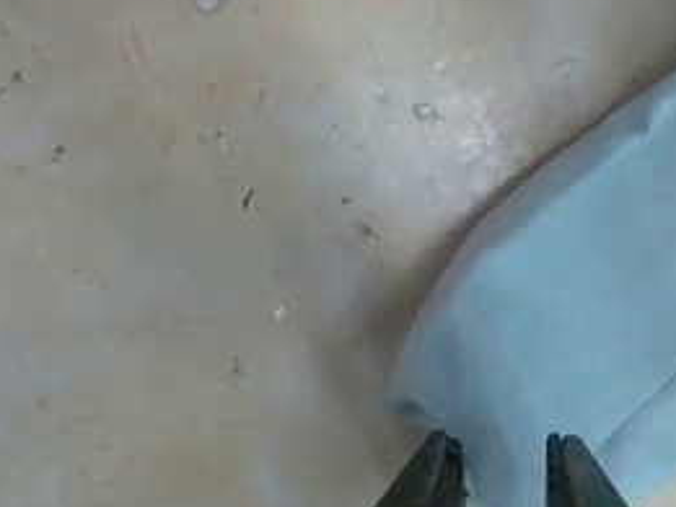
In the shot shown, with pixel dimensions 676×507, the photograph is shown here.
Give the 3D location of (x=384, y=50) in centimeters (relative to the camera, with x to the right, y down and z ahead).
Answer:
(0.8, -3.3, 17.1)

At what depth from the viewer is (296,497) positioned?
169mm

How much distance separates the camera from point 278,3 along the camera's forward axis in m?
0.168

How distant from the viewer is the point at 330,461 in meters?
0.170

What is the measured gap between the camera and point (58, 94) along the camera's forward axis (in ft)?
0.530

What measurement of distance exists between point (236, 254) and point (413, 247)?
2.9 centimetres

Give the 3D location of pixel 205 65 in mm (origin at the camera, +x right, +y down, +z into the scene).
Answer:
(-20, -29, 166)

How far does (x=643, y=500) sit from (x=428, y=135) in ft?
0.255

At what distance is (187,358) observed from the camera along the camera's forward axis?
0.165m

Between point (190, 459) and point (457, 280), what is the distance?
0.169 feet

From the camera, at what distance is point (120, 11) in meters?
0.163

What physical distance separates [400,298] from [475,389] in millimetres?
22

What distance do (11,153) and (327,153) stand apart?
4.7cm

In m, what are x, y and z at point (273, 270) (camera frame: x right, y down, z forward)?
(-0.010, 0.003, 0.168)

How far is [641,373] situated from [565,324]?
0.65 inches

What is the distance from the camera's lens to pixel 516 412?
6.32 inches

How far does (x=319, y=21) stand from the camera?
0.169 meters

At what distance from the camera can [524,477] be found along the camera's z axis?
0.161 metres
